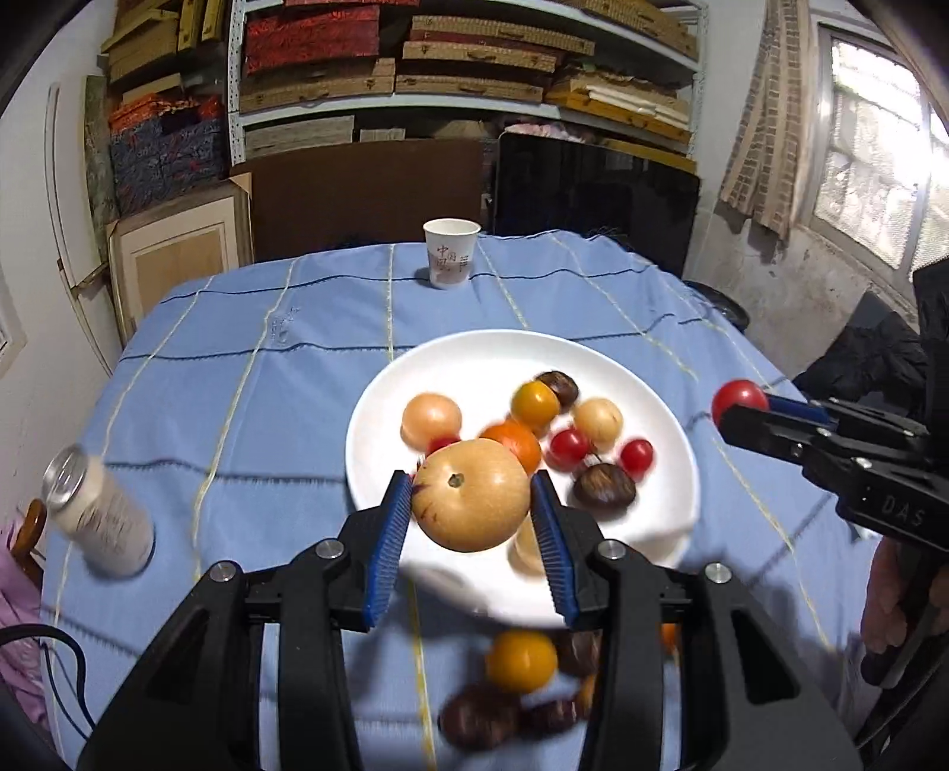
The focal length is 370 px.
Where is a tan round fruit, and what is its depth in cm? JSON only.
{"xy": [472, 496], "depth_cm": 11.1}
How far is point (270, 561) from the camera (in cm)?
19.4
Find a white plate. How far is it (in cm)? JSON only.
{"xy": [475, 362], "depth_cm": 33.0}
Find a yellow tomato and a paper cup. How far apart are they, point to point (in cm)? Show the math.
Yellow tomato: pixel (535, 404), depth: about 26.9 cm
Paper cup: pixel (451, 252), depth: about 44.0 cm
Offset in the image plane: about 19.8 cm
Depth offset = 44.0 - 26.9 = 17.1 cm
Total distance = sqrt(offset in the image plane^2 + depth offset^2) = sqrt(19.8^2 + 17.1^2) = 26.2 cm
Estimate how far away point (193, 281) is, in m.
0.474
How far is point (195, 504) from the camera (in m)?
0.207
